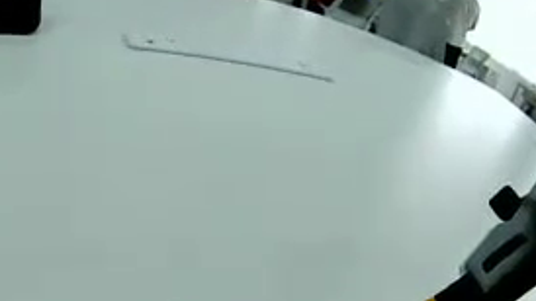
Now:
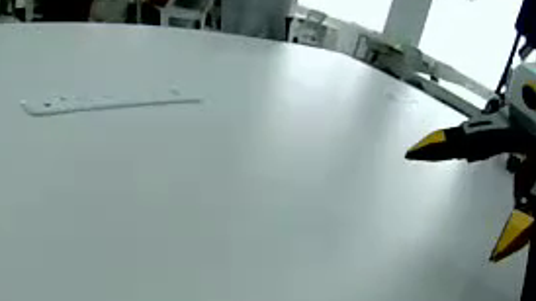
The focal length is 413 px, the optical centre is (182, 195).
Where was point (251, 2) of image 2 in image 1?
[416, 22]
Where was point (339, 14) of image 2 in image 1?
[501, 58]
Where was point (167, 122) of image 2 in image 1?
[279, 89]
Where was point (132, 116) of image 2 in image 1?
[241, 74]
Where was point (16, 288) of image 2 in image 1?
[1, 201]
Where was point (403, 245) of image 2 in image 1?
out of view
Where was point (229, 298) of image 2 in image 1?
[263, 297]
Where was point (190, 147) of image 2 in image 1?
[295, 119]
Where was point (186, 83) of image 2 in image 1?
[319, 63]
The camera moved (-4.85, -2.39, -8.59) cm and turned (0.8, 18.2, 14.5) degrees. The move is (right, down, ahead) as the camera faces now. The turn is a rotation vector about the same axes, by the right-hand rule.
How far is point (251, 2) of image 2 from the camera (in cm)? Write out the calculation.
In image 1: (416, 22)
Lens distortion: too large to triangulate
Depth by eye ≈ 191.2 cm
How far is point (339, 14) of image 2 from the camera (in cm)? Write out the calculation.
In image 1: (501, 58)
Lens distortion: too large to triangulate
Depth by eye ≈ 553.3 cm
